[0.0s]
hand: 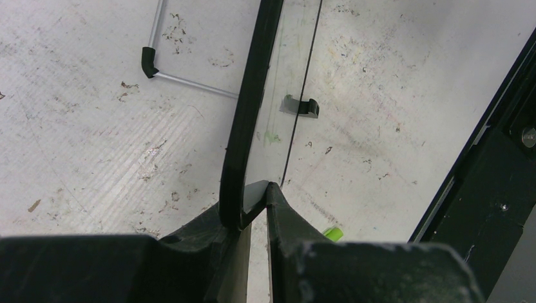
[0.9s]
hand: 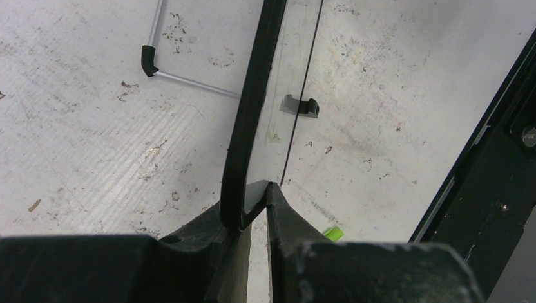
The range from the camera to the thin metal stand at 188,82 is 25.9 cm.
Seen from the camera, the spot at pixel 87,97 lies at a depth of 23.6 cm.
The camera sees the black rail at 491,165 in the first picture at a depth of 37.2 cm.
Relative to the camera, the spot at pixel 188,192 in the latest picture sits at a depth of 26.1 cm.
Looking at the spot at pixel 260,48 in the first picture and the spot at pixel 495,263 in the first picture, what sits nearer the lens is the spot at pixel 260,48 in the first picture.
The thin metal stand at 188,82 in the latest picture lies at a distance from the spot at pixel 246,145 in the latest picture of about 21.3 cm.
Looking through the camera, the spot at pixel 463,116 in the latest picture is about 35.9 cm away.
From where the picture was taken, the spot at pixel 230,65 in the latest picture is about 27.1 cm away.
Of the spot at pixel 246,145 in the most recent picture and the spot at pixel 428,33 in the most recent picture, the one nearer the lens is the spot at pixel 246,145 in the most recent picture.
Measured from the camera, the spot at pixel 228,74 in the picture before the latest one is 27.1 cm away.
